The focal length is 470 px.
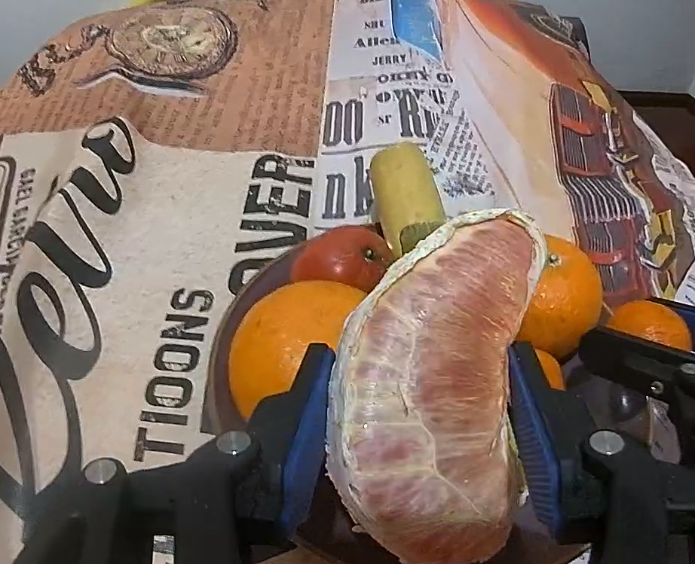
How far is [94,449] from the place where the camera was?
17.2 centimetres

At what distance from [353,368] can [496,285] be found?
0.045 metres

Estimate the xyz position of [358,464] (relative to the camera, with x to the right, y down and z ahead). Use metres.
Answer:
(0.001, 0.041, 0.098)

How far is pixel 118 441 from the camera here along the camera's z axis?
0.176 m

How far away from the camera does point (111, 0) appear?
909mm

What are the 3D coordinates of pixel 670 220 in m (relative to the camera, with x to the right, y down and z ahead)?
(0.228, -0.040, 0.270)

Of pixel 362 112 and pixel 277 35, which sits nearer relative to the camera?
pixel 362 112

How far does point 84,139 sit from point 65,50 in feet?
0.499

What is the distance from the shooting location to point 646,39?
1348mm

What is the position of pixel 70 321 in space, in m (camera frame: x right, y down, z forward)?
(-0.145, 0.024, 0.210)

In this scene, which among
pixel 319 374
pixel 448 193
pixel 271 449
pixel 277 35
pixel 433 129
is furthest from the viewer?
pixel 277 35

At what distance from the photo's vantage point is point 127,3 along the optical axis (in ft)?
3.049

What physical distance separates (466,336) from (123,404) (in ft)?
0.522

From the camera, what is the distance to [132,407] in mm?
187

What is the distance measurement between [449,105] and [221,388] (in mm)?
278

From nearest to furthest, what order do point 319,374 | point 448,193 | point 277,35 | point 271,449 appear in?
point 271,449 → point 319,374 → point 448,193 → point 277,35

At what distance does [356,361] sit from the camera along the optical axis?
107 millimetres

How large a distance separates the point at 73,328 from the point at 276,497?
188 mm

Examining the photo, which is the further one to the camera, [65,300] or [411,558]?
[65,300]

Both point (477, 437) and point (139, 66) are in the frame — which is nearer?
point (477, 437)

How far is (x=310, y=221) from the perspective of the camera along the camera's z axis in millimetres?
275

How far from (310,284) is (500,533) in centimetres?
10.5

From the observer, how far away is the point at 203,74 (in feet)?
1.169
